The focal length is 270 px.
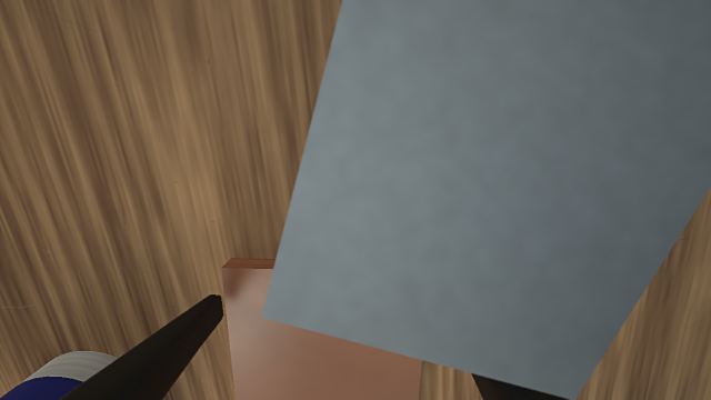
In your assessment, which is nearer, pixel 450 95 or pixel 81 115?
pixel 450 95

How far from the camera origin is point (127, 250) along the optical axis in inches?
4.92

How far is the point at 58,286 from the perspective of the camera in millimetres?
130

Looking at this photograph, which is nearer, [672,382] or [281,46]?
[281,46]

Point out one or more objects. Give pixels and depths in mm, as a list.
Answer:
- tile (302, 353): 126 mm
- block (497, 179): 38 mm

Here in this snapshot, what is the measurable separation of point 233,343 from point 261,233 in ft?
0.173

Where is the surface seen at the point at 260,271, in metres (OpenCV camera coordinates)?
(-0.041, 0.031, 0.116)

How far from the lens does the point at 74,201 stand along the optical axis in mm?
119

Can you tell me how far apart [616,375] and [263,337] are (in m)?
0.178

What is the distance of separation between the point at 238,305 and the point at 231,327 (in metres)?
0.012

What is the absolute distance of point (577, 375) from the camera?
0.046m

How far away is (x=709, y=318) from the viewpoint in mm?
131

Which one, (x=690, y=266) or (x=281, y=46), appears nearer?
(x=281, y=46)

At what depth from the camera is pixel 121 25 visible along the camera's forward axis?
0.103 m

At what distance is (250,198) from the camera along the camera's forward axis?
0.118 metres

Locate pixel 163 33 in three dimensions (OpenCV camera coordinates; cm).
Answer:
(-7.3, -6.3, 10.3)

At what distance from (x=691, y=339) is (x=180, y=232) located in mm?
250

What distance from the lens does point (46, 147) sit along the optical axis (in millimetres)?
114
